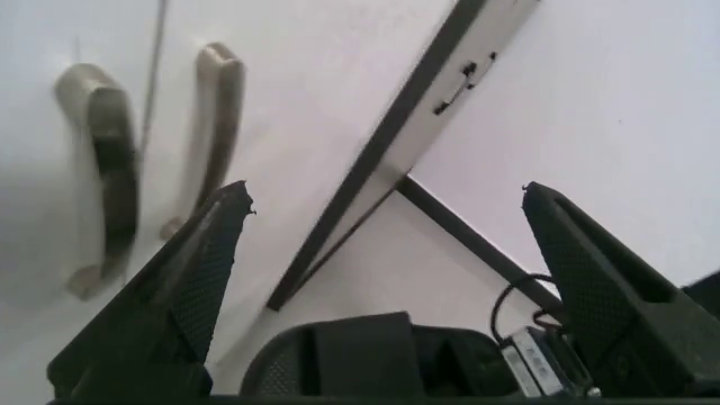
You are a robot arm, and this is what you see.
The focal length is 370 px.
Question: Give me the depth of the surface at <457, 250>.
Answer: approximately 1.40 metres

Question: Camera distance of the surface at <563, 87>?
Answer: approximately 1.07 metres

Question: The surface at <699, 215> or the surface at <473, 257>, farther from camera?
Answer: the surface at <473, 257>

